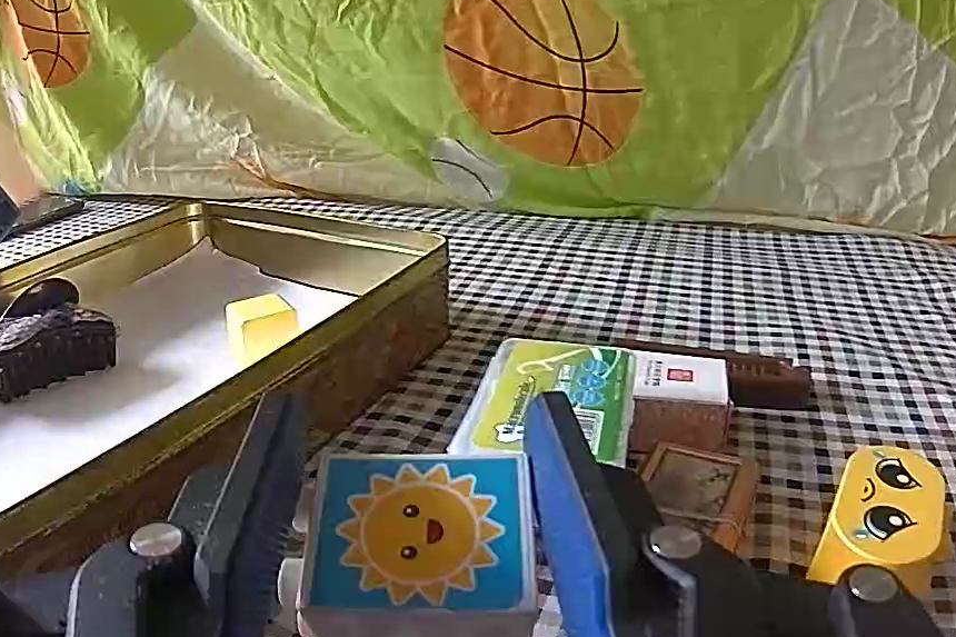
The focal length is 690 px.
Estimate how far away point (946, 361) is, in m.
0.282
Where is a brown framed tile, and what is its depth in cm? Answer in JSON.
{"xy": [697, 486], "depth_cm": 20.2}
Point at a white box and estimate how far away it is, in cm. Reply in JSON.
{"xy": [676, 384], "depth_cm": 25.1}
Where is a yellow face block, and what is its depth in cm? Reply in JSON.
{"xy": [886, 519], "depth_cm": 15.1}
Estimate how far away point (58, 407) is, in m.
0.278
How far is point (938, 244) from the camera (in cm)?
43.3
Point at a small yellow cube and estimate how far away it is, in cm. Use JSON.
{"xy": [260, 327], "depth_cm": 30.9}
